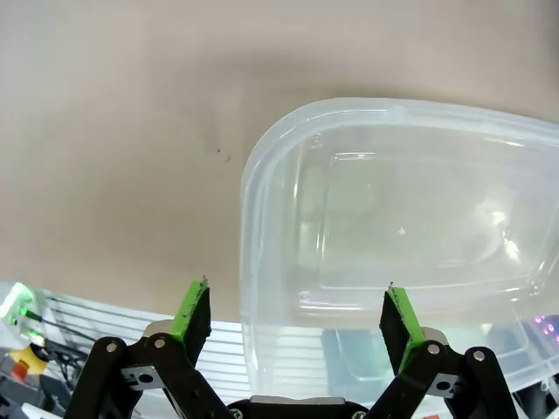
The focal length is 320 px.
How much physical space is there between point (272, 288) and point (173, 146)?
0.429 ft

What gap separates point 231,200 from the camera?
0.22 metres

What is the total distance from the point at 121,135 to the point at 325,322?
221 mm

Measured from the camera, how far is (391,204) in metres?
0.22

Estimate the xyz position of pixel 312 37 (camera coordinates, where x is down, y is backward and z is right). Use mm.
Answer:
(-106, -168, 20)

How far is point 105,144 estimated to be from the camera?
0.642 feet

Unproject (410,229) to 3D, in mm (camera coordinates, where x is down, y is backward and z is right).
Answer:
(11, -228, 101)

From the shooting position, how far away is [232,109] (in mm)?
188

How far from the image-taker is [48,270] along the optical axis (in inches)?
9.76

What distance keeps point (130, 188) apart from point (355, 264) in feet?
0.59

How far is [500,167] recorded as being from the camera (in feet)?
0.67

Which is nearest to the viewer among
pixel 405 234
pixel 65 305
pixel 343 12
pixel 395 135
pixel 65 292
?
pixel 343 12

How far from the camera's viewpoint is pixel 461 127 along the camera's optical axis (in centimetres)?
19.2

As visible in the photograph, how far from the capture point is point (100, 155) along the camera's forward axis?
0.20 metres

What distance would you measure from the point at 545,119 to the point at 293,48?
8.31 inches

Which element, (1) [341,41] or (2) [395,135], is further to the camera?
(2) [395,135]

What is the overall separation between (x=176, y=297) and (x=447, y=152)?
24.5cm

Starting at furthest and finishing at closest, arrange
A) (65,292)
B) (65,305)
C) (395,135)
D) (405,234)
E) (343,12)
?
(65,305), (65,292), (405,234), (395,135), (343,12)

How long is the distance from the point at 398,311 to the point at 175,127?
0.550 feet

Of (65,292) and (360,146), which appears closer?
(360,146)

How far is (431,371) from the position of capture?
0.08 m

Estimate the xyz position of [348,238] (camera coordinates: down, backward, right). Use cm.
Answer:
(1.8, -23.1, 5.2)

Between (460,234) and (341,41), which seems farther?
(460,234)
